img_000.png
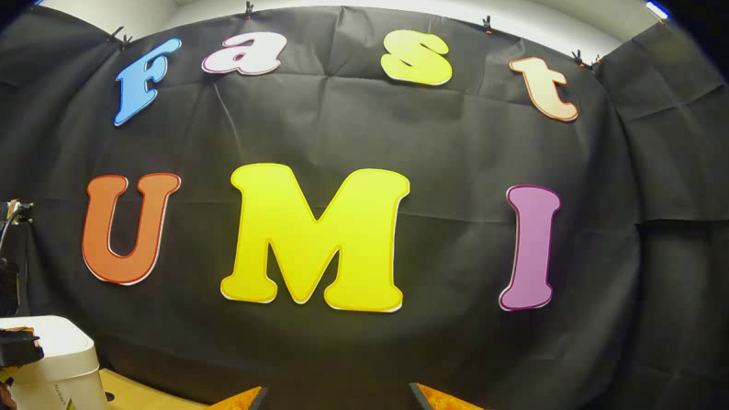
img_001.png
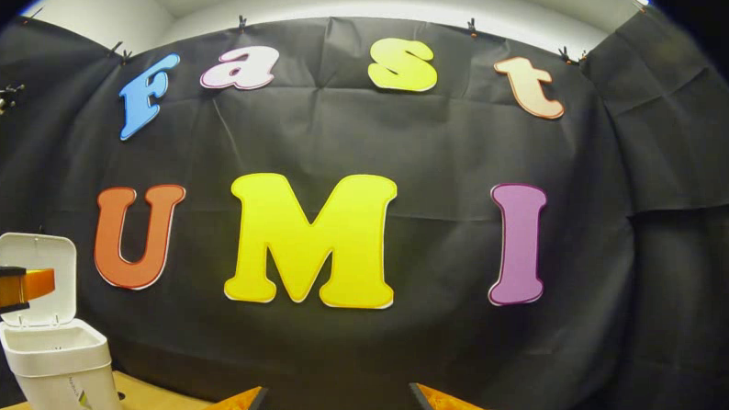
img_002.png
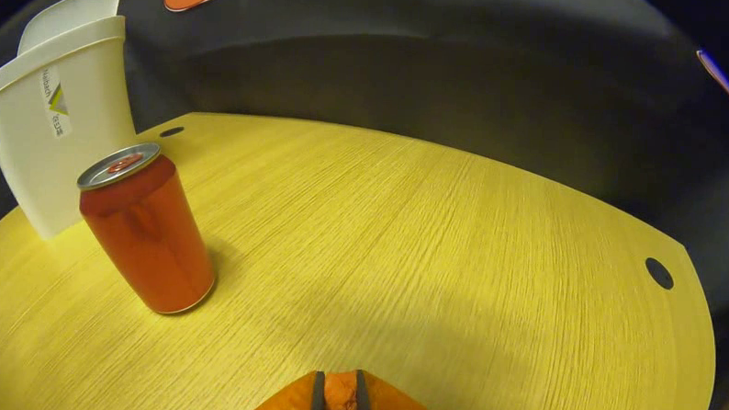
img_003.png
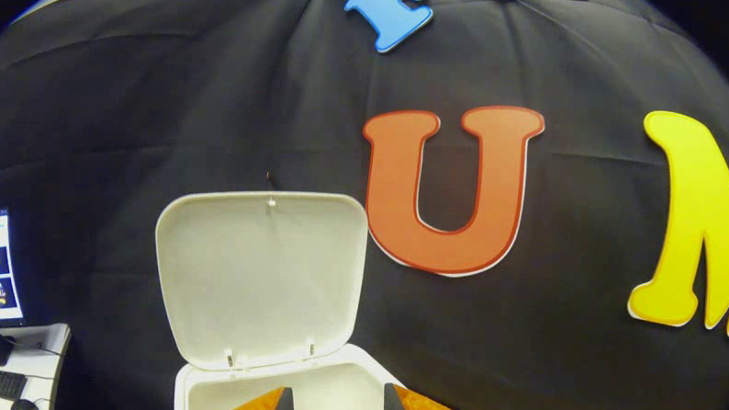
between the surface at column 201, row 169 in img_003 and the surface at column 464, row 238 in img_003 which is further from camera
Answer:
The surface at column 201, row 169 in img_003
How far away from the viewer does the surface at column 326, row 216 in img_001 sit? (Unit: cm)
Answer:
60.2 cm
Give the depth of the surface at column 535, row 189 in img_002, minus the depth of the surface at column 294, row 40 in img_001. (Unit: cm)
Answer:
-43.2 cm
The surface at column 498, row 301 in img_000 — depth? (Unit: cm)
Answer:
54.1 cm
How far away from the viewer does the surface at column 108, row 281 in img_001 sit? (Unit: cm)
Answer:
53.4 cm
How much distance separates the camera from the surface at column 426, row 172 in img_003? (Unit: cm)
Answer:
45.6 cm
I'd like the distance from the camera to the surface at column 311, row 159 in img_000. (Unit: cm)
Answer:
59.5 cm
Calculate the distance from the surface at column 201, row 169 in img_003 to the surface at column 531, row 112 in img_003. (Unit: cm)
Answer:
65.4 cm
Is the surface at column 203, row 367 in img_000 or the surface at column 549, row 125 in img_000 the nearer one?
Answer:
The surface at column 203, row 367 in img_000
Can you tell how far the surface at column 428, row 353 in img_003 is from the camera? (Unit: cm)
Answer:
42.1 cm
